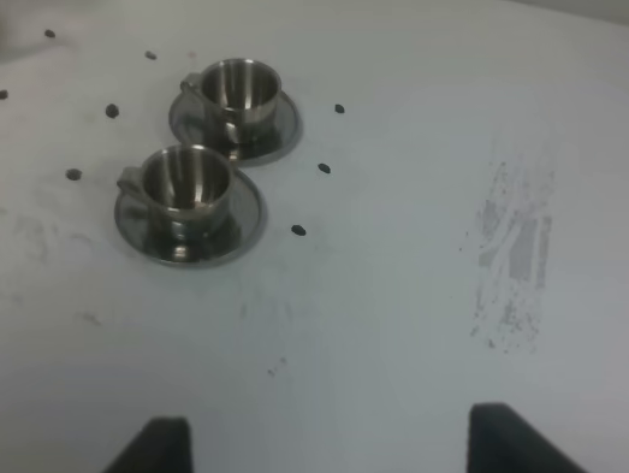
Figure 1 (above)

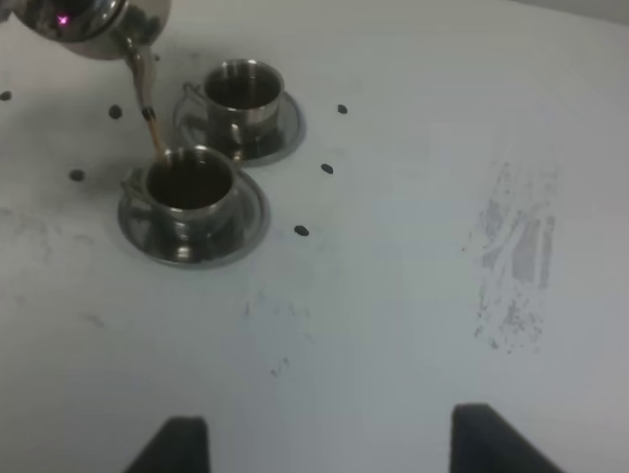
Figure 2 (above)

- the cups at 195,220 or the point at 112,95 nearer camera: The cups at 195,220.
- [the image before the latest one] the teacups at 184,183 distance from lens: 0.467m.
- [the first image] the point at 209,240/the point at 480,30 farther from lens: The point at 480,30.
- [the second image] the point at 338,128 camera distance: 0.556m.
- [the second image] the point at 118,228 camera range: 0.466m.
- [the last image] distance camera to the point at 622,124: 0.583m.
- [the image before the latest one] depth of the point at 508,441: 0.101m.
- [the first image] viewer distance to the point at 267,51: 0.618m.
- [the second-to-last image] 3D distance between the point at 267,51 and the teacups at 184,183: 0.199m.
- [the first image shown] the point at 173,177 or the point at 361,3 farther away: The point at 361,3.
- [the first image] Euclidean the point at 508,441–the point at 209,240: 0.365m.
